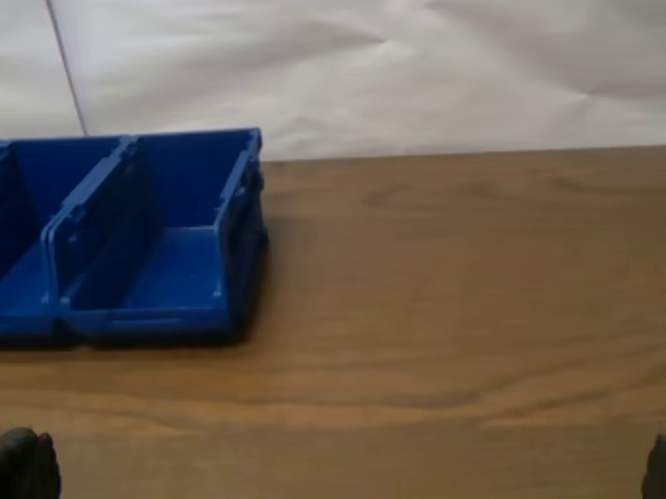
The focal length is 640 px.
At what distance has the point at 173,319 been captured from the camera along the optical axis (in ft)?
1.20

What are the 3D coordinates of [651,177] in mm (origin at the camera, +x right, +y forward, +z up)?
(278, 541, 63)

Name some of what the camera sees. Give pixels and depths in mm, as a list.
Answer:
- white backdrop [519, 20]: 513 mm
- tray [12, 245]: 468 mm

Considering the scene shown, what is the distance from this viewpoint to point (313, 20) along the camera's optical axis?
1.698 ft

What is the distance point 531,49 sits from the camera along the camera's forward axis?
52.7cm

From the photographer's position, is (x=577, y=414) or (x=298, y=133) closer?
(x=577, y=414)

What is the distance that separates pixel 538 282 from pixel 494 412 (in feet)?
0.41

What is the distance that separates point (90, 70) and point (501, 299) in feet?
1.31

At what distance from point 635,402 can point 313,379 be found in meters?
0.17

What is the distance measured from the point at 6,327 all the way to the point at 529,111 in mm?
443

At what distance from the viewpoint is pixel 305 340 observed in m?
0.39

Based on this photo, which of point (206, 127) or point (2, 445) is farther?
point (206, 127)

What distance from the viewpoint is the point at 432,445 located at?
0.31 m

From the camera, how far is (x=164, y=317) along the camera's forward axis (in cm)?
36.5

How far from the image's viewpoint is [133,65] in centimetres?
55.1

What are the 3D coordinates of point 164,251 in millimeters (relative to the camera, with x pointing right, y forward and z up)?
(-124, 474, -1)

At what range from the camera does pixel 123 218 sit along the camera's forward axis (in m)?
0.43

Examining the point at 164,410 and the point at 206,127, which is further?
the point at 206,127
